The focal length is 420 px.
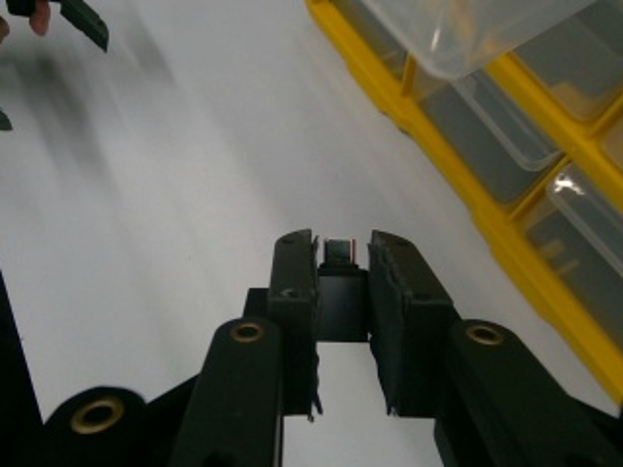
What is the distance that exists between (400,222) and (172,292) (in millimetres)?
172

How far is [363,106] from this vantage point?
347mm

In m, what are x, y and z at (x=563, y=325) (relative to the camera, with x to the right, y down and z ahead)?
(0.153, 0.056, 0.259)

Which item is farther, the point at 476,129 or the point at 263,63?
the point at 263,63

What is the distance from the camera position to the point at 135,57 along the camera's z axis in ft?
1.249

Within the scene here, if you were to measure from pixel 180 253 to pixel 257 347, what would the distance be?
25.9 centimetres

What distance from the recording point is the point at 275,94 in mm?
356

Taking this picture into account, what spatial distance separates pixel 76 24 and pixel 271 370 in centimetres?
34.8

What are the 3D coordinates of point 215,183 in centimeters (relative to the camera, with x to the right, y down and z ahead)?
(-7.6, -3.9, 33.0)

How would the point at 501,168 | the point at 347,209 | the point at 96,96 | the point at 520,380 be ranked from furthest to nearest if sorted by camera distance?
1. the point at 96,96
2. the point at 347,209
3. the point at 501,168
4. the point at 520,380

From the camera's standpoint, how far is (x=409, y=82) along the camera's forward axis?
1.012ft

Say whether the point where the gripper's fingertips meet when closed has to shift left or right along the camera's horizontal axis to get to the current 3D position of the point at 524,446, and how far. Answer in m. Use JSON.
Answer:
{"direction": "right", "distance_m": 0.019}

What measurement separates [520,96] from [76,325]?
31.3 centimetres

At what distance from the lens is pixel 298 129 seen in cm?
34.3

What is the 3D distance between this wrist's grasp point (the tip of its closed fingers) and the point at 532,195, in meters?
0.178

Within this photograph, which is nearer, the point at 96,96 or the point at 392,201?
the point at 392,201

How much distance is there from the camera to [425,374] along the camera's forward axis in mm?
76

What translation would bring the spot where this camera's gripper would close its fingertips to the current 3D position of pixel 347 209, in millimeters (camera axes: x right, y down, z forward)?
(21, -27, 204)

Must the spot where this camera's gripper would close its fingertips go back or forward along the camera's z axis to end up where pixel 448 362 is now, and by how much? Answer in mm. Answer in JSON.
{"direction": "back", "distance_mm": 42}

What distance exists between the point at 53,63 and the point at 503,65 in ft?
1.260

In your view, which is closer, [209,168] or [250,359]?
[250,359]

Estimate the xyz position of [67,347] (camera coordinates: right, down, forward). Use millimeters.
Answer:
(-172, 80, 290)

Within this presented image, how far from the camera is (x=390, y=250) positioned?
0.095 meters

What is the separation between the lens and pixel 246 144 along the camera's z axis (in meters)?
0.340

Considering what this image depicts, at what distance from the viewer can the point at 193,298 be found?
0.298m

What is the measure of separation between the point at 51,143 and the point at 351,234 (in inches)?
10.49

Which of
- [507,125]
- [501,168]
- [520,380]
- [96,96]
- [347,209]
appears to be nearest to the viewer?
[520,380]
